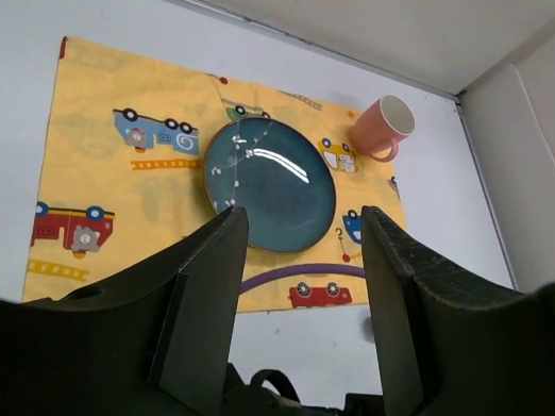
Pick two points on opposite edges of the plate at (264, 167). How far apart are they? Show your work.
Real size ≈ 21.2 cm
Edge pixels: (217, 132), (323, 235)
Size in the image = √((323 − 217)² + (235 − 132)²) = 148 px
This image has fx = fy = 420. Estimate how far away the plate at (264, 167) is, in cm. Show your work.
Distance = focal length × real size ÷ size in the image = 420 × 21.2 ÷ 148 = 60.2 cm
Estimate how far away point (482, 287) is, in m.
0.074
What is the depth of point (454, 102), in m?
1.053
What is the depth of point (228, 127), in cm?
59.9
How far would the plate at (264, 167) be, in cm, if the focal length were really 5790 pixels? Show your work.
Distance = focal length × real size ÷ size in the image = 5790 × 21.2 ÷ 148 = 829.4 cm
